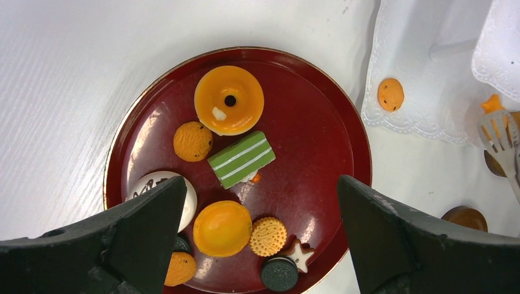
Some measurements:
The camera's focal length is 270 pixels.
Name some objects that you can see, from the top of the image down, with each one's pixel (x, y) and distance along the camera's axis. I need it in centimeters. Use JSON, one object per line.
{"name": "white lace-edged tray", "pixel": [428, 46], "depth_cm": 36.5}
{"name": "white lace-edged tray", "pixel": [495, 62], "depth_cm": 23.0}
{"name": "round brown cookie", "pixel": [390, 95], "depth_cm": 35.0}
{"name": "orange donut", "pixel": [229, 100], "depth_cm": 26.8}
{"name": "slotted spatula", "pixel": [498, 131], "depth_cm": 35.5}
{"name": "dark red round tray", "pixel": [317, 136], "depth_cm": 33.1}
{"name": "round brown cookie", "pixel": [192, 142], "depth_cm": 27.9}
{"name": "green cake slice", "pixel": [240, 161], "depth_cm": 27.6}
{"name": "round brown cookie", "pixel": [268, 236], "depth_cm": 31.5}
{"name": "star-shaped cookie", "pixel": [300, 256], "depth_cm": 33.1}
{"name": "black sandwich cookie", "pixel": [279, 274], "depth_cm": 31.7}

